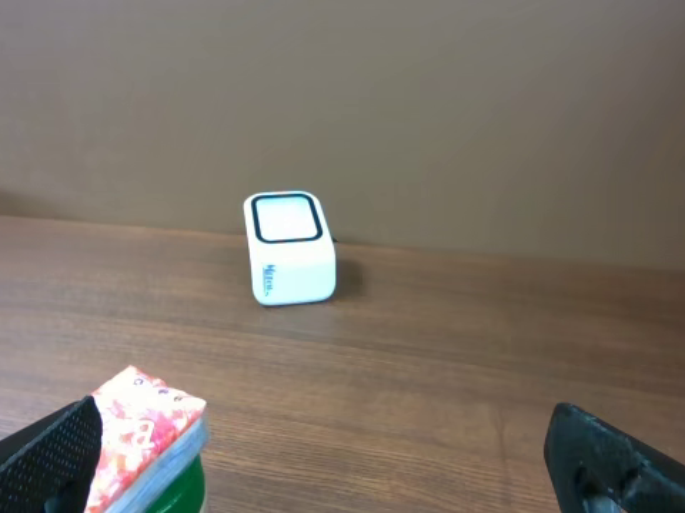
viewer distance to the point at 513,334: 0.45 m
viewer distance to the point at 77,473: 0.08 m
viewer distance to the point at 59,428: 0.08 m
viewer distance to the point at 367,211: 0.62 m
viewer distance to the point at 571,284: 0.55 m
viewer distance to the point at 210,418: 0.34 m
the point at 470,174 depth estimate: 0.58 m
